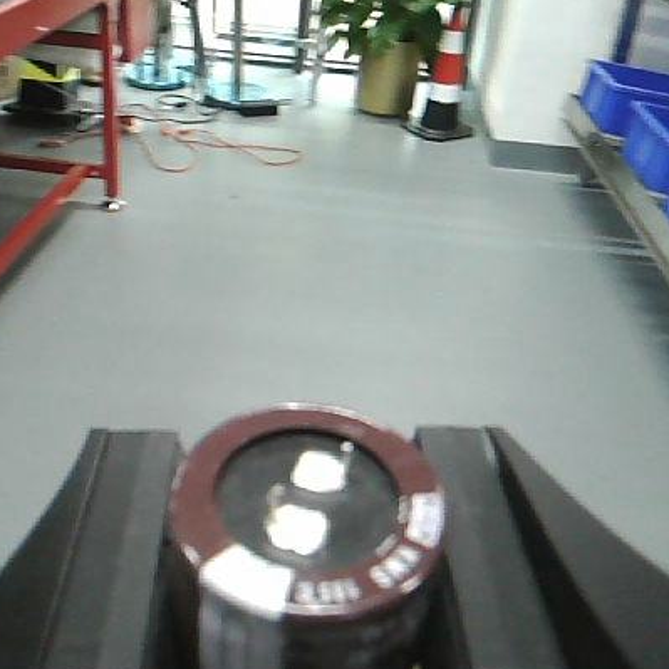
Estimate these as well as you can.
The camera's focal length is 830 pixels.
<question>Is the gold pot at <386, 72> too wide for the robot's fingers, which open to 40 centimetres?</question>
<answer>no</answer>
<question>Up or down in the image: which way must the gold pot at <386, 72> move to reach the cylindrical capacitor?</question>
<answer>down</answer>
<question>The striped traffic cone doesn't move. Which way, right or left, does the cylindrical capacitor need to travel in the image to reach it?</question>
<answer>right</answer>
